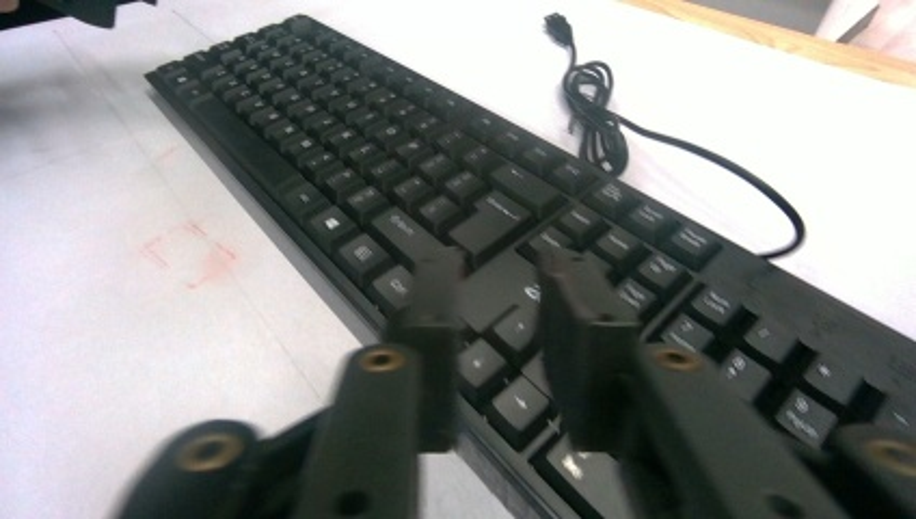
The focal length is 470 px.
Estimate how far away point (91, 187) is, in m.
0.257
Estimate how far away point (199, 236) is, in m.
0.228
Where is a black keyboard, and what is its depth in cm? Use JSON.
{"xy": [389, 171], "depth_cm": 22.2}
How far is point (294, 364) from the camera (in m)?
0.178
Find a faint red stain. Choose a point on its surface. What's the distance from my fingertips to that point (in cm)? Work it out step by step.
Where the fingertips would meet: at (494, 286), depth ≈ 11.2 cm
Faint red stain: at (182, 251), depth ≈ 22.1 cm
Forward = object depth - fingertip depth = 22.1 - 11.2 = 10.9 cm
Right of the fingertips ≈ -13.9 cm
Down from the fingertips ≈ -1.0 cm
Straight-line distance = √(forward² + right² + down²) = √(10.9² + (-13.9)² + (-1.0)²) = 17.7 cm
